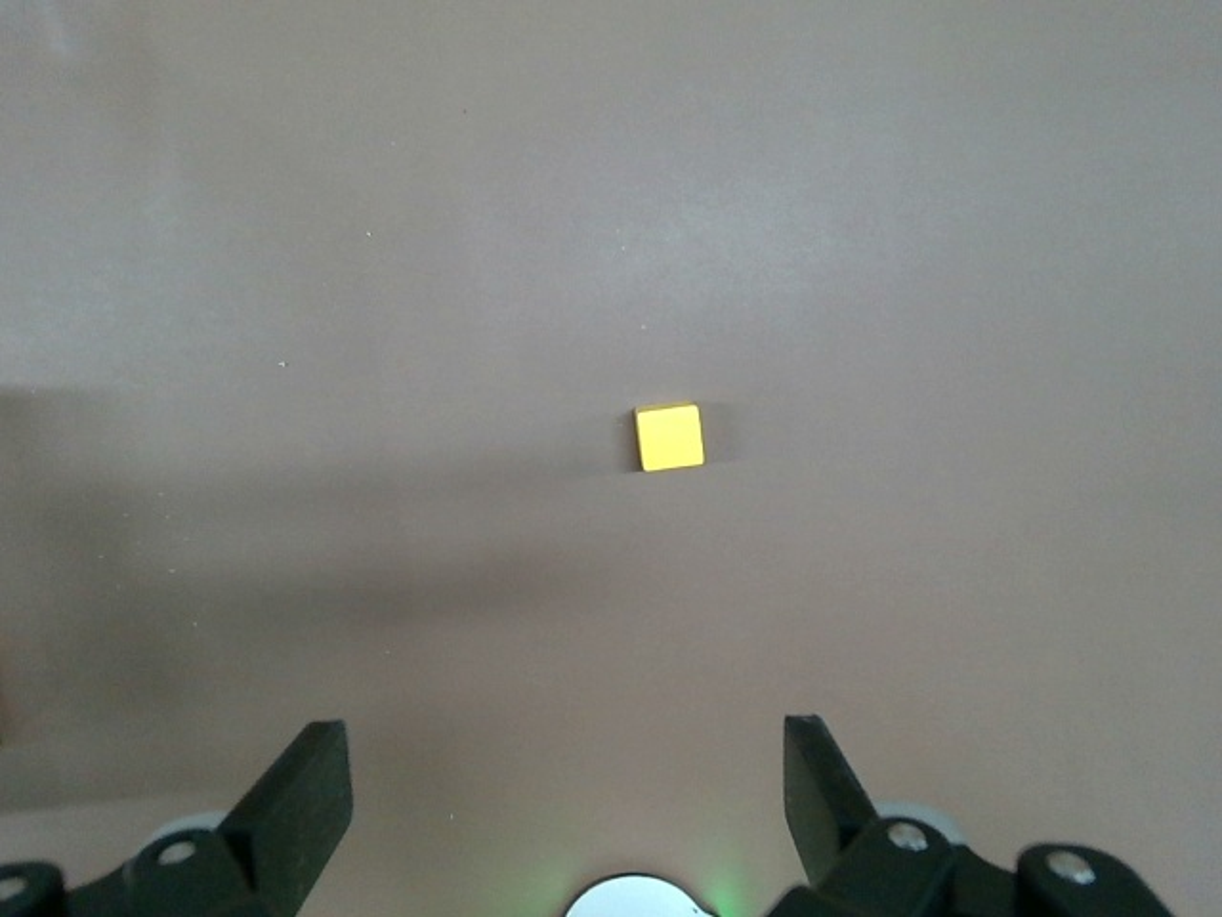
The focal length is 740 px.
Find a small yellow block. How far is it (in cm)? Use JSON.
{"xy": [669, 428], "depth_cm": 62.0}
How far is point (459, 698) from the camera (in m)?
0.694
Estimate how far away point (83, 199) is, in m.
0.614
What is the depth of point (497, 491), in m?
0.661
